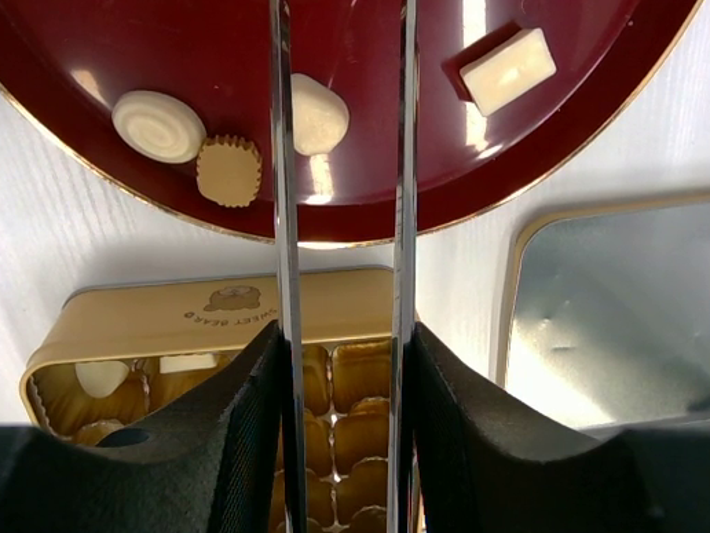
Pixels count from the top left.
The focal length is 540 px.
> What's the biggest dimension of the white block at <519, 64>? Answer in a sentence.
The object referred to as the white block at <519, 64> is roughly 0.036 m long.
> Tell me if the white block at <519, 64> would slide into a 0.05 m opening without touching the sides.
yep
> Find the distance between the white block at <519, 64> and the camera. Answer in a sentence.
The range from the camera to the white block at <519, 64> is 0.223 m.
